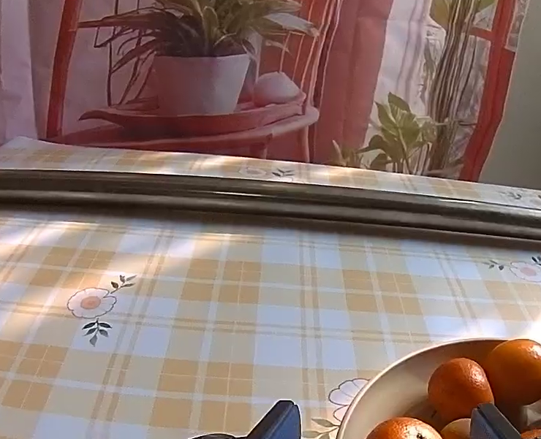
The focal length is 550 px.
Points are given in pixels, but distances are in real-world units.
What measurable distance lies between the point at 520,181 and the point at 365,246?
130.2 cm

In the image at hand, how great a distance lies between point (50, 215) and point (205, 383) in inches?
8.90

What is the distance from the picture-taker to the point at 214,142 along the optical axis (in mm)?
775

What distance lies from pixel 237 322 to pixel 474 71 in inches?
34.58

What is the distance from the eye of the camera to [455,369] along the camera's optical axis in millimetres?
240

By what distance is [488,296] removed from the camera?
14.14 inches

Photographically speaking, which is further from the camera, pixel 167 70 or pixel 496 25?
pixel 496 25

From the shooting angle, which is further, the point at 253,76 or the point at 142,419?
the point at 253,76

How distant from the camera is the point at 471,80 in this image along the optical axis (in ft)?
3.32

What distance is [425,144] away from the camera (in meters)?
1.03

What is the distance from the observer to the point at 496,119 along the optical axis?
110.7cm

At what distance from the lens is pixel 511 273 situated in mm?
389

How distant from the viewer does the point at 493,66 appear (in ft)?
3.39

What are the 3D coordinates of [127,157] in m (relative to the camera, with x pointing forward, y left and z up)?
(0.545, 0.147, 0.065)

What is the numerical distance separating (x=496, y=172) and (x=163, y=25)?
45.92 inches

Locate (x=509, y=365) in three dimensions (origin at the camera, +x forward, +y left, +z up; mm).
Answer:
(244, -116, -71)

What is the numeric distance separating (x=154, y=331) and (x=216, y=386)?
0.06 m

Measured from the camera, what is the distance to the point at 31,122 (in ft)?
2.06

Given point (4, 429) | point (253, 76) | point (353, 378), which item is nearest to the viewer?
point (4, 429)

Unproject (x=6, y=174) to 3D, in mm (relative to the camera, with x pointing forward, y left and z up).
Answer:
(429, 227, 43)

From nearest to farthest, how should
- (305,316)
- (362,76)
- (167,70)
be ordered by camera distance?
(305,316) → (167,70) → (362,76)

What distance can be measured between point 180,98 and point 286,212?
35.7cm

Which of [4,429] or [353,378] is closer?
[4,429]
